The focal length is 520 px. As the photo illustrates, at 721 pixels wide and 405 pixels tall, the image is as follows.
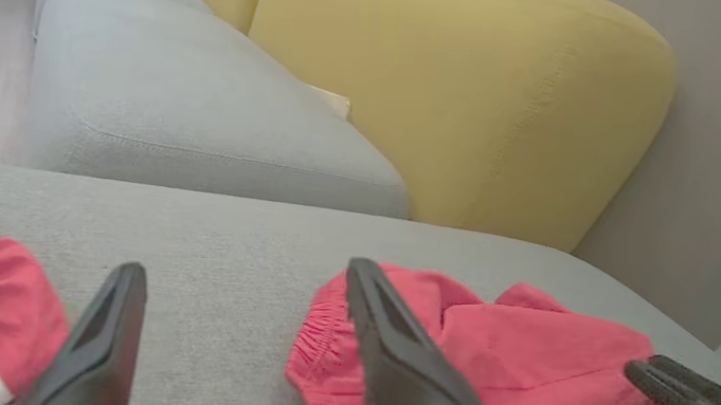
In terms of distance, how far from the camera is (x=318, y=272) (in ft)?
1.275

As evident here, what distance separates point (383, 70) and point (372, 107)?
73 millimetres

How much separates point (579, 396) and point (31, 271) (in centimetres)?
28.0

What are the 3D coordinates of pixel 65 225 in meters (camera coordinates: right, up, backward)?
(-0.192, -0.014, -0.309)

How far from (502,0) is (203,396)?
823 millimetres

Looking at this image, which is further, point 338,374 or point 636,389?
point 636,389

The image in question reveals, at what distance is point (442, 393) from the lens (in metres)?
0.078

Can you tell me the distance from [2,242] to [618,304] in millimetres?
636

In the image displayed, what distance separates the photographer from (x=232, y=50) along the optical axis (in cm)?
112.9

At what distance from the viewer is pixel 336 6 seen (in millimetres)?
1246

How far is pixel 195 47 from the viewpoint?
97.0cm

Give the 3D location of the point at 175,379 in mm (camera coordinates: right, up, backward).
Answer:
(-89, -87, -236)

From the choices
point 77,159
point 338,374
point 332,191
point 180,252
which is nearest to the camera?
point 338,374

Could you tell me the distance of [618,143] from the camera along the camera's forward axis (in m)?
0.903

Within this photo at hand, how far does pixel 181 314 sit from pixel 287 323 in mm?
68

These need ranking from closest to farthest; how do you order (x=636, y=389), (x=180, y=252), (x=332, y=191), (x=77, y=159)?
(x=636, y=389) < (x=180, y=252) < (x=77, y=159) < (x=332, y=191)

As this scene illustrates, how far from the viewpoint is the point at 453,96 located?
35.34 inches

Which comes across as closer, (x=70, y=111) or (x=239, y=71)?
(x=70, y=111)

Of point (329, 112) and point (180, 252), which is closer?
point (180, 252)

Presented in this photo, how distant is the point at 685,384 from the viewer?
0.944ft

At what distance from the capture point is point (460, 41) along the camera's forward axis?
2.988ft

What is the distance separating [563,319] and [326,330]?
0.476ft

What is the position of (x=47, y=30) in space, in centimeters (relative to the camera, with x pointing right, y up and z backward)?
(-65.0, 37.0, -99.1)
